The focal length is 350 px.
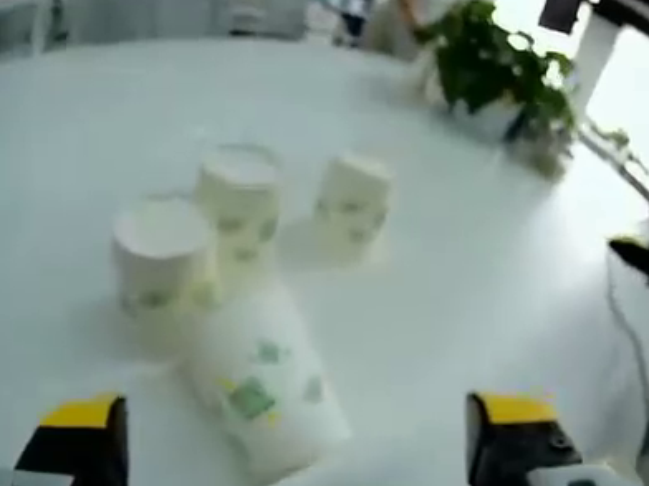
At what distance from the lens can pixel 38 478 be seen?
0.046m

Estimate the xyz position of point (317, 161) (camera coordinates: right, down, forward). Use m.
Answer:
(-0.008, -0.099, 0.419)

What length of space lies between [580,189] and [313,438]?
0.976 meters

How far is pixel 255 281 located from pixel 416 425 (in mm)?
154

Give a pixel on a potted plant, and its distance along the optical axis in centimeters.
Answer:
(492, 66), 59.0 centimeters

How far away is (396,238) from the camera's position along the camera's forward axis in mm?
346

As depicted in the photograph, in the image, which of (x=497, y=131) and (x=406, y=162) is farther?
(x=497, y=131)

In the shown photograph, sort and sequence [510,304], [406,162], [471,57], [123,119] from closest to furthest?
[510,304] → [123,119] → [406,162] → [471,57]

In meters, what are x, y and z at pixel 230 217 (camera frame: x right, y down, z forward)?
(-0.057, -0.016, 0.210)

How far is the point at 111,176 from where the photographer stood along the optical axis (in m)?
0.301

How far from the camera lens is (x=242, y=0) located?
2.111 meters

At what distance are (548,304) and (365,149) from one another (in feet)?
1.035

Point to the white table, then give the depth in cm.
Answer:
(4, 257), 19.4 cm

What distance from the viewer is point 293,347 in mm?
156

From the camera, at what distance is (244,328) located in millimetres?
155

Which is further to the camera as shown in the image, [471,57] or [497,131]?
[497,131]

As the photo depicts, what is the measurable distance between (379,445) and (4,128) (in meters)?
0.565

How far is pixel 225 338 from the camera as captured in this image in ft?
0.506

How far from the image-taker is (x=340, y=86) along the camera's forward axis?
0.704 metres
